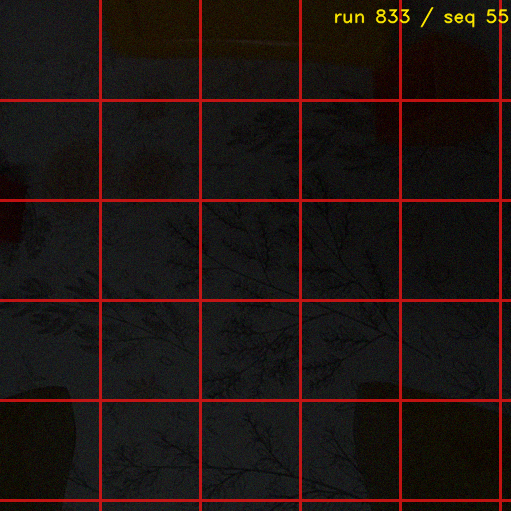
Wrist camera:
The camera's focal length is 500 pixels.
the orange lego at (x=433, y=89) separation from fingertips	5.4in
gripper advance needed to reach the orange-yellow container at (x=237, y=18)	5.6in
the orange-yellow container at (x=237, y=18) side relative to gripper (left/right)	right
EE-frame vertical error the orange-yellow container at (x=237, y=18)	up 2.3in
